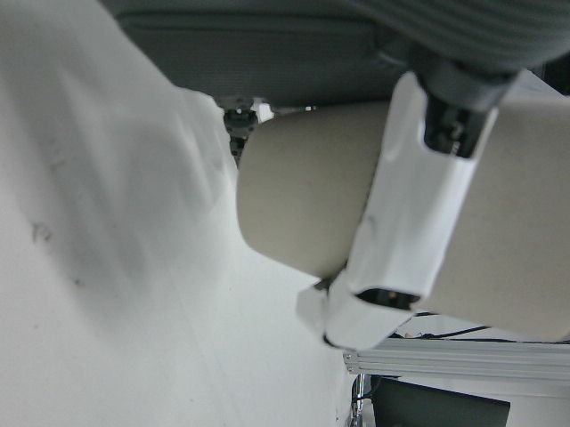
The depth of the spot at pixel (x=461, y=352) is 67 centimetres.
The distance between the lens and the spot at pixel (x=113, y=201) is 16 centimetres.
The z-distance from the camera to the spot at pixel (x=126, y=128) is 17 centimetres.
